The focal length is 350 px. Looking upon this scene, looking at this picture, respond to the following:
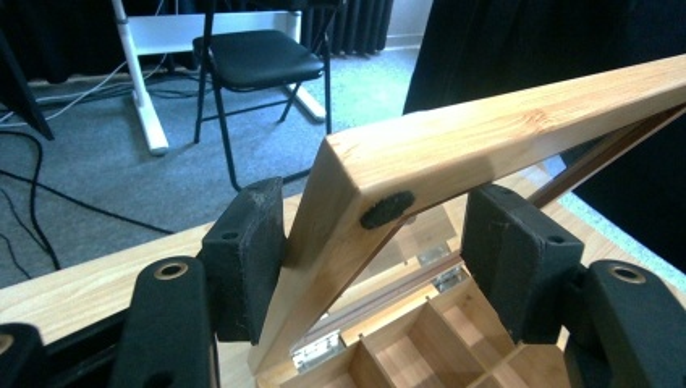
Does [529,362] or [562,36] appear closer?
[529,362]

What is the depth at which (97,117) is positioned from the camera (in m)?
1.505

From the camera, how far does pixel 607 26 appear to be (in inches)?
40.34

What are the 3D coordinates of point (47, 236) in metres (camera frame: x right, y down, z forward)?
(-0.894, 0.129, 1.054)

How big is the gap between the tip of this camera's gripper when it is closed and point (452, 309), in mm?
294

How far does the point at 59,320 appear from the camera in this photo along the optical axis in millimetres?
313

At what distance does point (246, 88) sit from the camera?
1074 mm

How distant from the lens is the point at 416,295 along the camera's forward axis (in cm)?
29.8

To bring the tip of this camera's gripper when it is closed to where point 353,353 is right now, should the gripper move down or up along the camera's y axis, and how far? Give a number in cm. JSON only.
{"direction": "down", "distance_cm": 11.9}

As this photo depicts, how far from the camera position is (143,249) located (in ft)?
1.241

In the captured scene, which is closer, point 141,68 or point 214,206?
point 214,206

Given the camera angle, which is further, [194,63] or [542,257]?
[194,63]

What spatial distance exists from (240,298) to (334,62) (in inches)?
91.90

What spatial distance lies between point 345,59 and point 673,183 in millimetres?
1820

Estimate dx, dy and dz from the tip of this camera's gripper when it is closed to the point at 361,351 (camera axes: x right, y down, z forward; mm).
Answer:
(5, 113, 154)

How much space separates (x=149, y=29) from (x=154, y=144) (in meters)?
0.511

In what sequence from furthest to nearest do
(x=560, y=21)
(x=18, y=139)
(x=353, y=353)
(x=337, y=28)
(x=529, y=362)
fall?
(x=337, y=28) > (x=18, y=139) > (x=560, y=21) > (x=529, y=362) > (x=353, y=353)

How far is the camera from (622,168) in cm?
113.3

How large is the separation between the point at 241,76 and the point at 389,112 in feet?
3.244

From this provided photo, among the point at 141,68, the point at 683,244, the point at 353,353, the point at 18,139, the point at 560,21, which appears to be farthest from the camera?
the point at 141,68

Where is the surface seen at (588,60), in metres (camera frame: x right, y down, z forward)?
(0.767, -0.419, 1.089)

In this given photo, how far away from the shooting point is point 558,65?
1170 millimetres

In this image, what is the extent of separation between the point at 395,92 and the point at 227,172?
3.747 feet

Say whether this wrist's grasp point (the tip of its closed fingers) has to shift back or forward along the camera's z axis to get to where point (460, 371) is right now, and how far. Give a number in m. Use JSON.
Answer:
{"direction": "forward", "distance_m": 0.171}

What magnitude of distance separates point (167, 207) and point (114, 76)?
3.203 ft

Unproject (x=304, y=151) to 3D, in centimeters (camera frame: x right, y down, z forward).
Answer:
(-16.4, -18.7, 152.0)

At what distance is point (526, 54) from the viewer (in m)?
1.261
